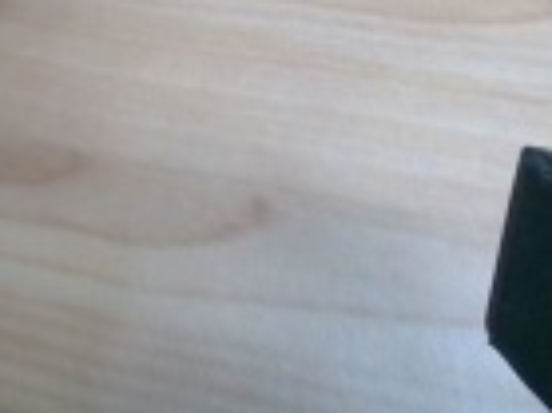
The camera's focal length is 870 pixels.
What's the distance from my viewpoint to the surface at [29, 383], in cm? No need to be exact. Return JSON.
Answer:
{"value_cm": 13}
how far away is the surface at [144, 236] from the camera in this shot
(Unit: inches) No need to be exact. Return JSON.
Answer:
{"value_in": 6}
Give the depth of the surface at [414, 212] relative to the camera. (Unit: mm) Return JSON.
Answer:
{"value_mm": 156}
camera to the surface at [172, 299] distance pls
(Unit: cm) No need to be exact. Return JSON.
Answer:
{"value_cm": 14}
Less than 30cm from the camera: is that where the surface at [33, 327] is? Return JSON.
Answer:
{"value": true}
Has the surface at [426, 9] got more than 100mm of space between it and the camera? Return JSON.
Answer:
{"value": true}
